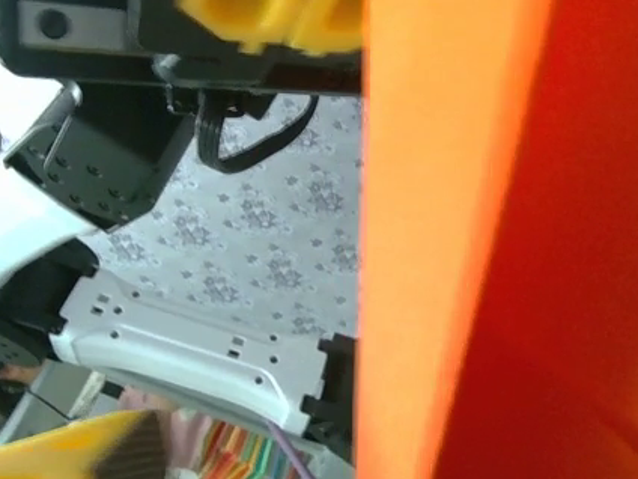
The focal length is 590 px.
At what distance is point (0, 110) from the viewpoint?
0.700m

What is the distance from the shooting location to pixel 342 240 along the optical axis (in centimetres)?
75.9

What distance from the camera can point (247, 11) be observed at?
0.311ft

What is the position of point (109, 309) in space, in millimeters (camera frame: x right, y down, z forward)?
(-151, 50, 435)

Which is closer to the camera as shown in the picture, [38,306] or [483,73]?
[483,73]

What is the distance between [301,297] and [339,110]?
25.0cm

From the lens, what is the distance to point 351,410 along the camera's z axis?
16.90 inches

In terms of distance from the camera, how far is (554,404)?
0.145ft

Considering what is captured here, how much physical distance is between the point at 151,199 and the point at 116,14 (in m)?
0.141

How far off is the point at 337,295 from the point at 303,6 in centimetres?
70.2

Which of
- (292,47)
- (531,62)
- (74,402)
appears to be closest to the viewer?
(531,62)

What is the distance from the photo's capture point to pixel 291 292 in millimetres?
783

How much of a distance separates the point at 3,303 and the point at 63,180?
0.200 metres

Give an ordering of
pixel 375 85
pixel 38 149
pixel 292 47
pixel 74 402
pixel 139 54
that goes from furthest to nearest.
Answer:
pixel 74 402, pixel 38 149, pixel 139 54, pixel 292 47, pixel 375 85

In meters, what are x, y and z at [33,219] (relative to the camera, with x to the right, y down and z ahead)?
(-0.145, -0.011, 0.305)

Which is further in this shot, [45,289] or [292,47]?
[45,289]

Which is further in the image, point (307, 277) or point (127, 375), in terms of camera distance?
point (307, 277)

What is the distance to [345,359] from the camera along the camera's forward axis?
0.446m

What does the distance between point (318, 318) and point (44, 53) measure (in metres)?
0.692

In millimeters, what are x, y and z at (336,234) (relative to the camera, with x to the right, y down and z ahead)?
(23, -7, 755)

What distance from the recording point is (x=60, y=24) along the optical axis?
4.76 inches

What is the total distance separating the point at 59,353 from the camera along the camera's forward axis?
1.432ft

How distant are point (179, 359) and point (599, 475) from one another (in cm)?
40.9
